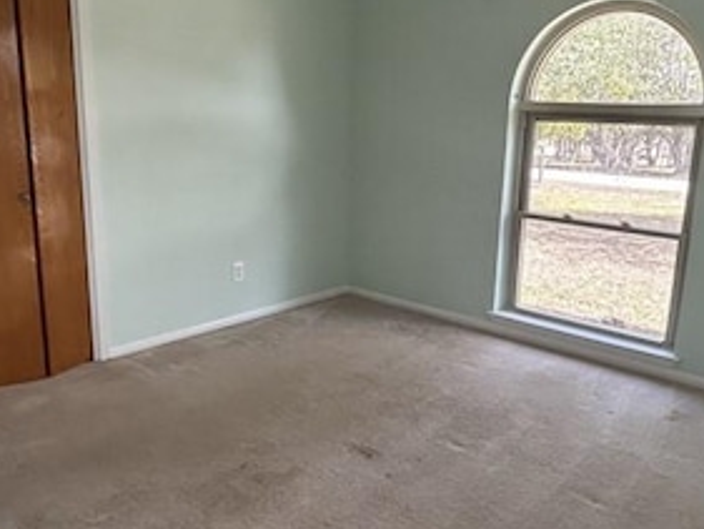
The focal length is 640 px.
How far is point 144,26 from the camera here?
358cm

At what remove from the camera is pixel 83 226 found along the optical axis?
359 centimetres

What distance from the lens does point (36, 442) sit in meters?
2.84

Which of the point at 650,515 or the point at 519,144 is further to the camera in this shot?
the point at 519,144

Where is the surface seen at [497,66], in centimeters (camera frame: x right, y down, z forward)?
(94, -127, 404)

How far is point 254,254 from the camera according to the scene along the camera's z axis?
451cm

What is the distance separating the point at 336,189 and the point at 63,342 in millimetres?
2267

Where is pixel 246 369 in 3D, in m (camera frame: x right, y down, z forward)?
(-0.59, 0.60, 3.66)

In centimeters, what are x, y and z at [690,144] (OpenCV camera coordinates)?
(186, -66, 340)

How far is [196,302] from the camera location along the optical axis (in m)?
4.22

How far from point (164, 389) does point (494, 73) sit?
2.76m

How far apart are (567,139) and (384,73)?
4.78ft

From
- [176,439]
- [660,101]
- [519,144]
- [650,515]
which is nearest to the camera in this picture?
[650,515]

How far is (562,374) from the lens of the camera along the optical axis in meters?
3.63

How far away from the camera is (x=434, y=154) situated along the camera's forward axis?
4.46m

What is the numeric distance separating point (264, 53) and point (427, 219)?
1593 mm

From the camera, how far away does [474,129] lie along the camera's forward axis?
13.8 ft

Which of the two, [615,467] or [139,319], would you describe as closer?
[615,467]

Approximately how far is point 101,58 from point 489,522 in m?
2.97

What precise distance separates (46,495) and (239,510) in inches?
29.2

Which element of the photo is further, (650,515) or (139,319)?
(139,319)

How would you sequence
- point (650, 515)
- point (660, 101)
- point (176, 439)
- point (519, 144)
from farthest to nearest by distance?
point (519, 144)
point (660, 101)
point (176, 439)
point (650, 515)

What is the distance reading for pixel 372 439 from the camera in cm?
288
